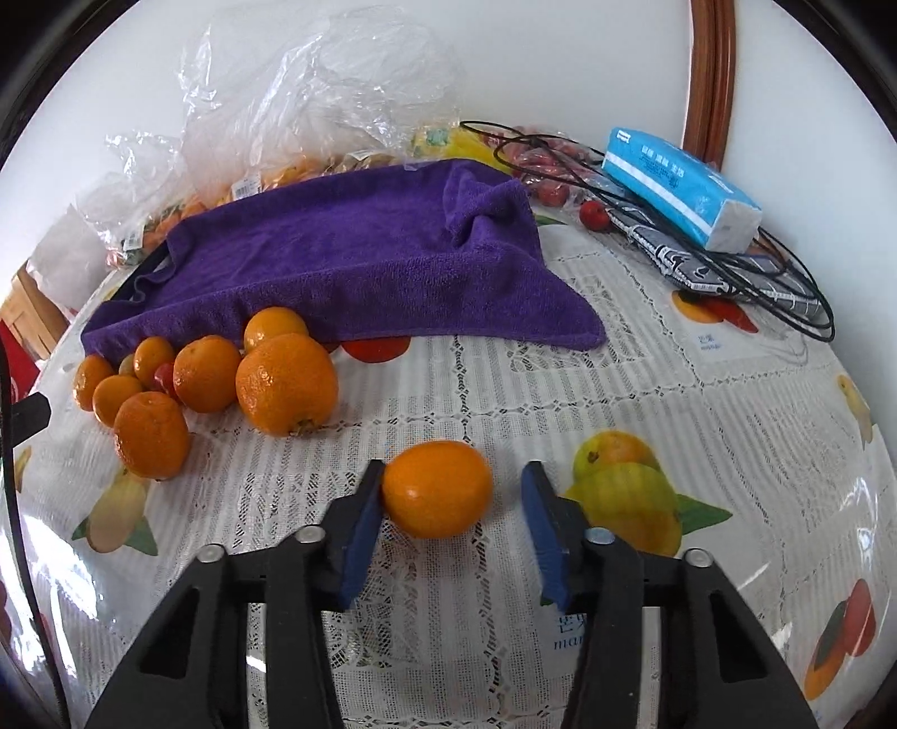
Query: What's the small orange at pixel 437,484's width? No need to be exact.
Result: Roughly 35 millimeters.
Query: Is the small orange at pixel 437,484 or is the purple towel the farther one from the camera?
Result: Probably the purple towel.
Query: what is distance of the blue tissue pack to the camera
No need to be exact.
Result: About 200 millimeters.
